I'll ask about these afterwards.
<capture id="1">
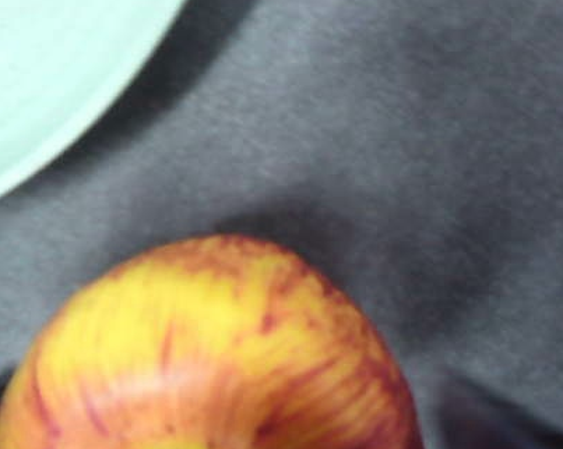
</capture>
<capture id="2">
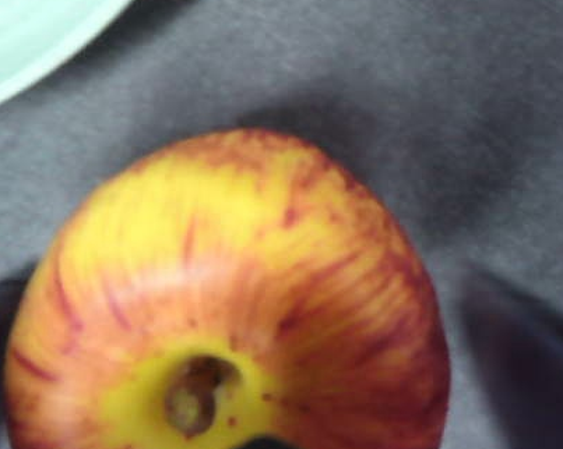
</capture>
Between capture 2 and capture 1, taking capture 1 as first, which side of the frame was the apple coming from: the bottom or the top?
the bottom
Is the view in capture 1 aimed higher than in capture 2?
yes
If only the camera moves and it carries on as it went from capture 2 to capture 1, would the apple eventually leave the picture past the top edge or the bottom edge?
the bottom edge
